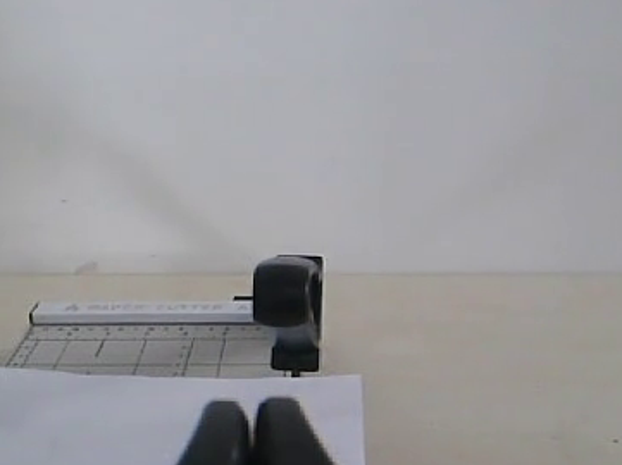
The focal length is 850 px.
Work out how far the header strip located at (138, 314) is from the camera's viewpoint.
55.5cm

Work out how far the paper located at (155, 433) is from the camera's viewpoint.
44.2cm

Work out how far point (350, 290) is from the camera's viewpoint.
67.4cm

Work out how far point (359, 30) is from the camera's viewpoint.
62.1cm

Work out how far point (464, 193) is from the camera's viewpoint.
67.0cm

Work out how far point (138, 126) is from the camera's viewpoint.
65.8cm

